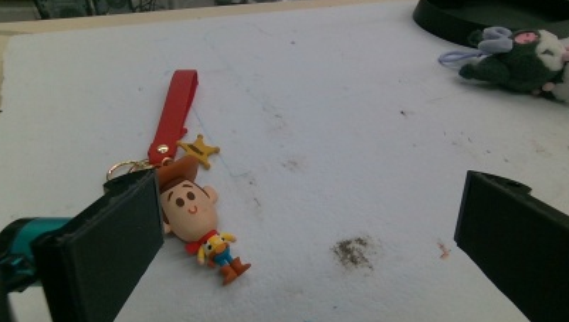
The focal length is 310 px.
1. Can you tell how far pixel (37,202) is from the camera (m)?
Pixel (37,202) sits about 0.173 m away.
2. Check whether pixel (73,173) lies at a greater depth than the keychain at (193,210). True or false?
true
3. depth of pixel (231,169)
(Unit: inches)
Close to 8.2 in.
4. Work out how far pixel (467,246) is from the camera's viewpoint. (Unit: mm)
Roughly 91 mm.
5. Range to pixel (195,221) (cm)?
15.3 cm, roughly.
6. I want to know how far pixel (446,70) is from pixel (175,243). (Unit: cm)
I'd say 34.3 cm.
